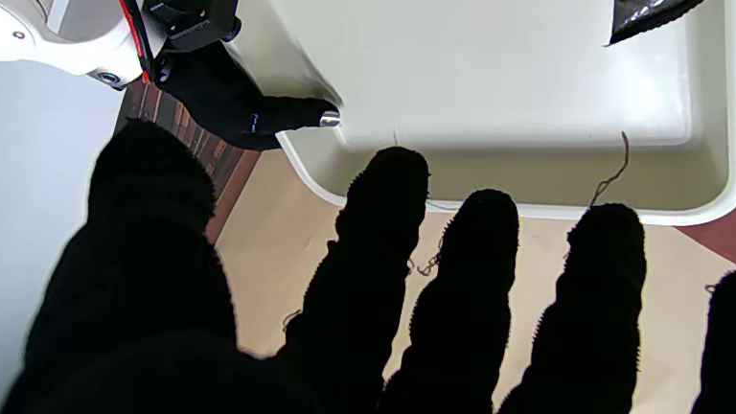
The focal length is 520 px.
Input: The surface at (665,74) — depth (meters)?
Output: About 0.303 meters from the camera.
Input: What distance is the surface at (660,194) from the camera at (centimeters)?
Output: Looks like 31.5 centimeters.
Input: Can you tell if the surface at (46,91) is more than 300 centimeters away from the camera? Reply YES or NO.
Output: NO
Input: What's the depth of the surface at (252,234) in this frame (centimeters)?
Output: Roughly 114.7 centimeters.
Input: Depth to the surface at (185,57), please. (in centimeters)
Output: 34.1 centimeters.
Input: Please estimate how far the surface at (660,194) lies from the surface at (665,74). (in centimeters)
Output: Estimated: 7.1 centimeters.
